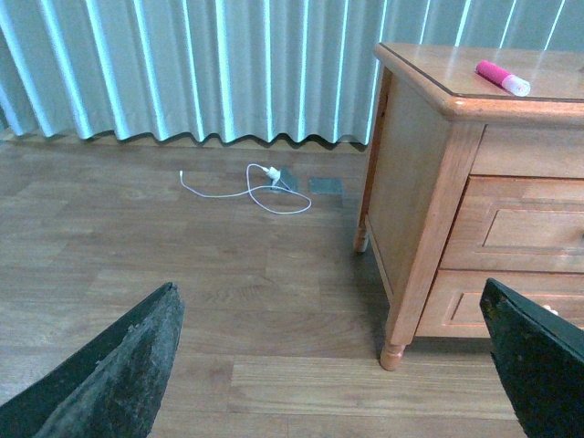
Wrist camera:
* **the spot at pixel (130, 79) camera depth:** 143.1 cm
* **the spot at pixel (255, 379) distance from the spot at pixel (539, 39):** 143.1 cm
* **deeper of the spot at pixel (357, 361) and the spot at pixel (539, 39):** the spot at pixel (539, 39)
